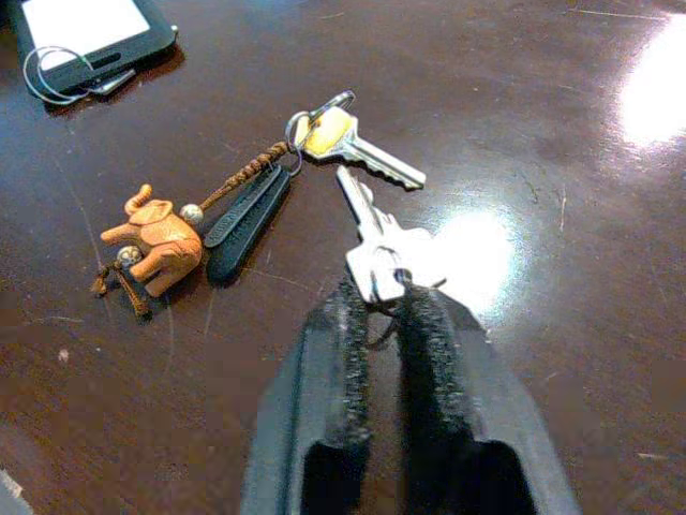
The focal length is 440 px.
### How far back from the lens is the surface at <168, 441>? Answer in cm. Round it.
The surface at <168, 441> lies at roughly 11 centimetres from the camera.

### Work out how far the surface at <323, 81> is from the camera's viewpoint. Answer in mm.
The distance between the lens and the surface at <323, 81> is 179 millimetres.

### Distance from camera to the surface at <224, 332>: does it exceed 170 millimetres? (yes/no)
no

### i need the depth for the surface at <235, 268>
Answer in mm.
The surface at <235, 268> appears at a camera distance of 135 millimetres.

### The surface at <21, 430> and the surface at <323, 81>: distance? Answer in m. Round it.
A string stretched from the surface at <21, 430> to the surface at <323, 81> would measure 0.16 metres.

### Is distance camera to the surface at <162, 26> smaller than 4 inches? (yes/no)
no

